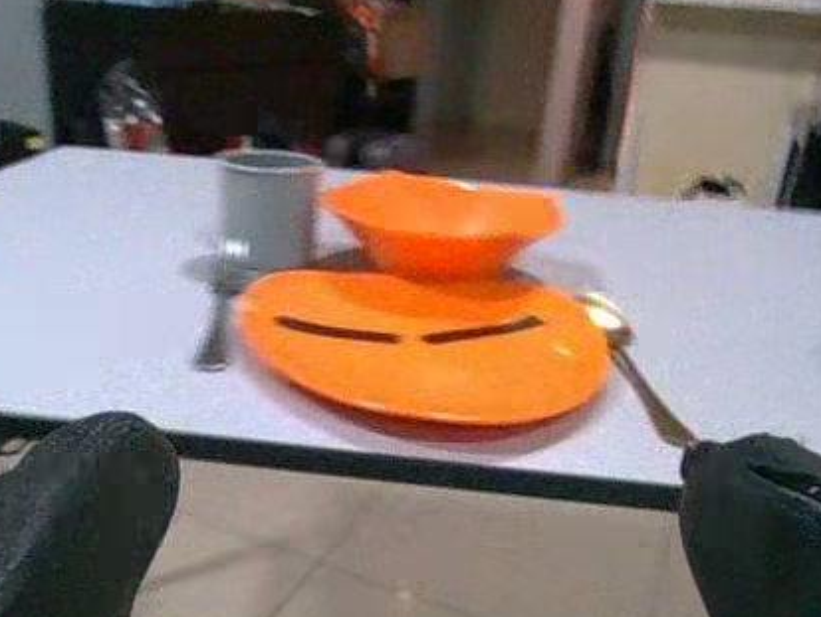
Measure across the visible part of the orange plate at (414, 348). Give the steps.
Physical size ≈ 20.6 cm
Edges: (247, 340), (607, 358)
Apparent size = sqrt((607 - 247)^2 + (358 - 340)^2) = 360 px
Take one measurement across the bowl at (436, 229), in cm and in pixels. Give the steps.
Physical size ≈ 13.2 cm
Edges: (339, 216), (531, 242)
Apparent size = sqrt((531 - 339)^2 + (242 - 216)^2) = 194 px
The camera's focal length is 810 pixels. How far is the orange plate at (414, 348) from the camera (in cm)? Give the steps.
Distance = focal length * physical size / apparent size = 810 * 20.6 / 360 = 46.4 cm
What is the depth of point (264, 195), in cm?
56.2
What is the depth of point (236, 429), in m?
0.392
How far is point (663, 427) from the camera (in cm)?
42.0
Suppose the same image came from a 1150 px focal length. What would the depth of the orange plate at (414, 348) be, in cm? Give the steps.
Distance = focal length * physical size / apparent size = 1150 * 20.6 / 360 = 65.8 cm
